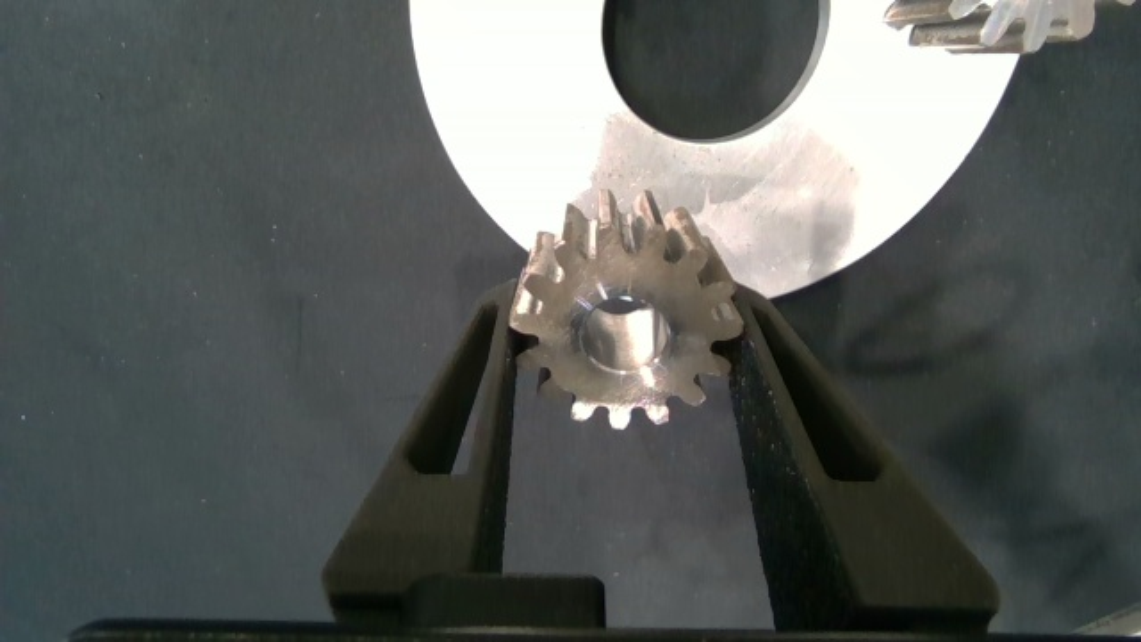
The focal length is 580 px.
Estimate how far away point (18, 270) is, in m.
0.17
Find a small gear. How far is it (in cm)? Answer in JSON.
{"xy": [619, 348], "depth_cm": 11.6}
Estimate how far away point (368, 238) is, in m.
0.16
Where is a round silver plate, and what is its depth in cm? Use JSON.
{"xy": [803, 189], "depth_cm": 15.0}
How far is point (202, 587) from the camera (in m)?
0.22
